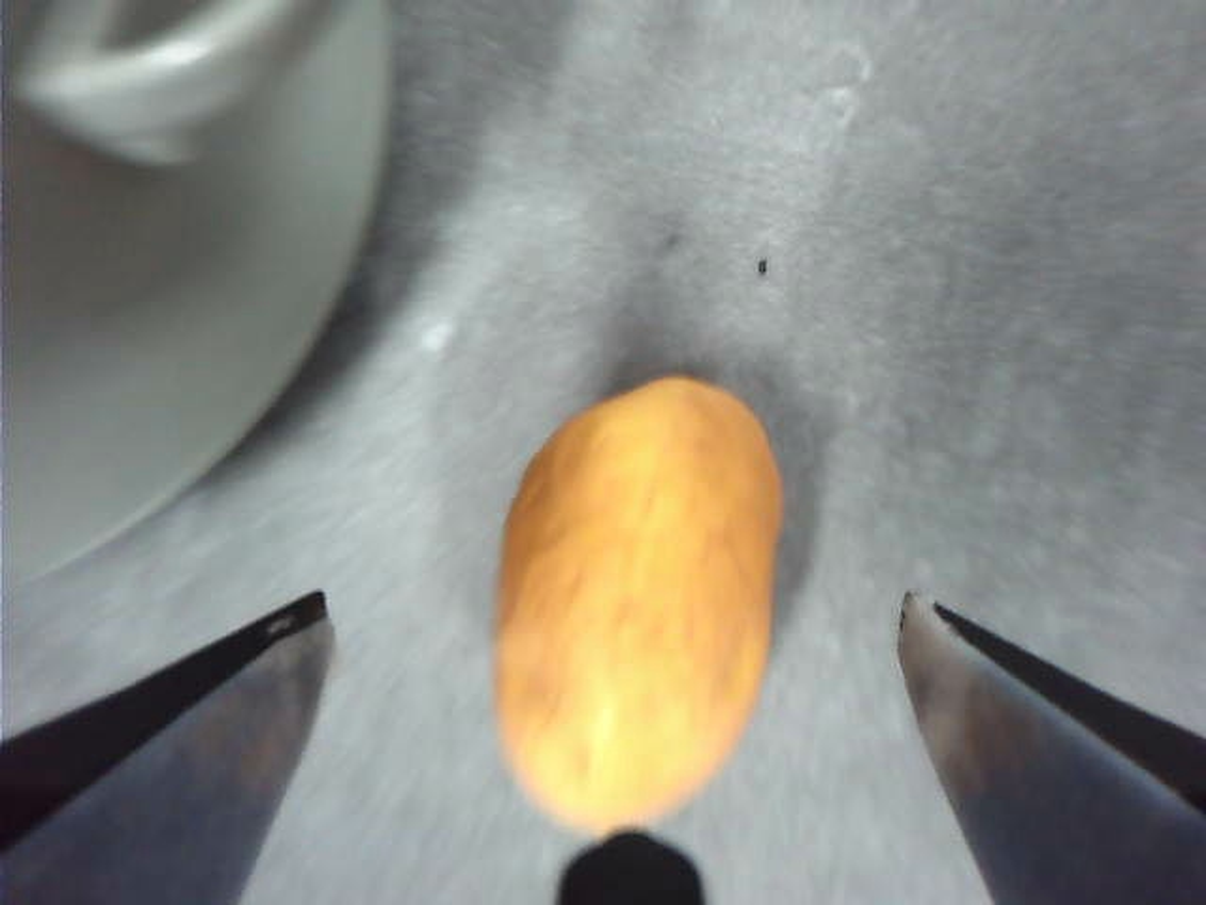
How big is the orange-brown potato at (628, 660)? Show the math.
Actual size ≈ 8.4 cm
Edge pixels: (612, 828), (657, 382)
Apparent size = √((657 - 612)² + (828 - 382)²) = 448 px
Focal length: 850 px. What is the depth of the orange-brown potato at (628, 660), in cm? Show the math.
Depth = focal length × actual size / apparent size = 850 × 8.4 / 448 = 15.9 cm
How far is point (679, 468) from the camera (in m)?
0.161
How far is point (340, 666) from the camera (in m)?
0.221
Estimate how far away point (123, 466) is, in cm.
16.6
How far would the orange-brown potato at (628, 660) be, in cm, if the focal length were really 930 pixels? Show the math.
Depth = focal length × actual size / apparent size = 930 × 8.4 / 448 = 17.4 cm
